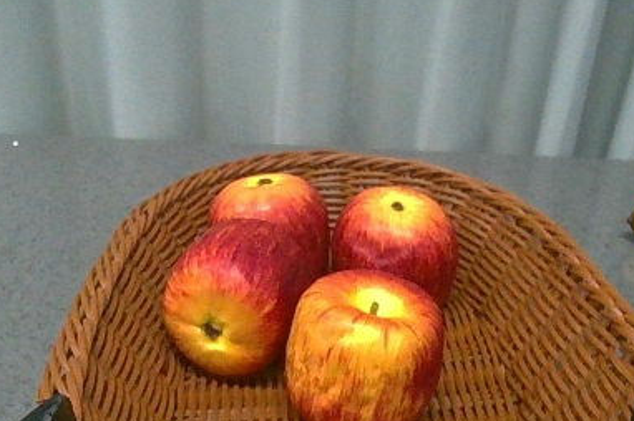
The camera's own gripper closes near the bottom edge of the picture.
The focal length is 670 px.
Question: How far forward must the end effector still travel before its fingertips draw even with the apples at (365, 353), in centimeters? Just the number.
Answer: 12.7

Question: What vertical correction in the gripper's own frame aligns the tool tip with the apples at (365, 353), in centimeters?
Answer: down by 8.7

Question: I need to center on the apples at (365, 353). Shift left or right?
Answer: right

